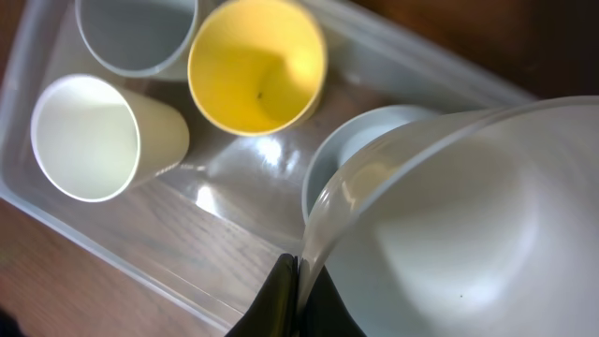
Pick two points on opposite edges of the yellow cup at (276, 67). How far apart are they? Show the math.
Physical size ≈ 7.5 cm
Opposite edges: (188, 67), (326, 67)
Size in pixels = 326 − 188 = 138 px
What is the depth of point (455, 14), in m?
0.225
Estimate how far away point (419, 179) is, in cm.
11.8
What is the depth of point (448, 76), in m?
0.231
